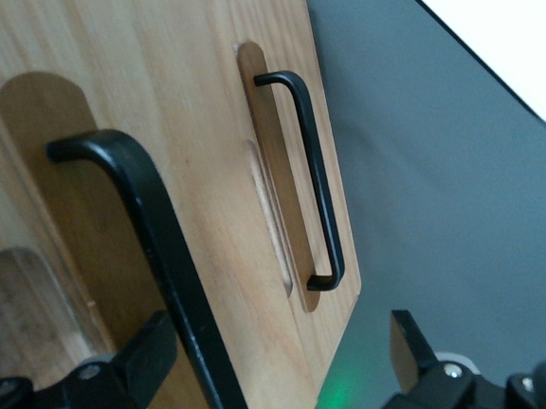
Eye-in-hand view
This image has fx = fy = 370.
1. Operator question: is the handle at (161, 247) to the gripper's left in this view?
yes
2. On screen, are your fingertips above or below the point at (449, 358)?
above
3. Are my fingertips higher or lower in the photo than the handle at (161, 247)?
lower
